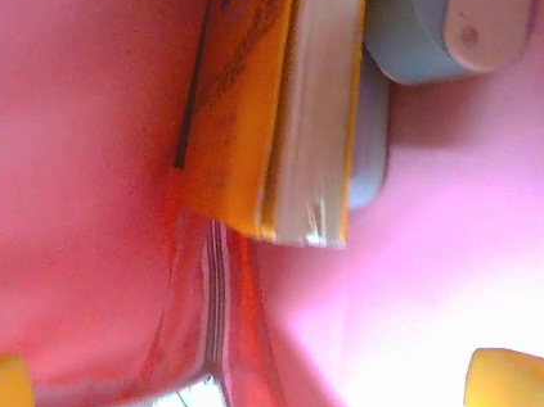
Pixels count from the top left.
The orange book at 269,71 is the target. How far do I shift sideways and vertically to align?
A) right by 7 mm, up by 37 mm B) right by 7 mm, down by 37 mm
A)
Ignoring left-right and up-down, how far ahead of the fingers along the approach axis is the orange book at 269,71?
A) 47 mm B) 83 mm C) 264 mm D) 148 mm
B)
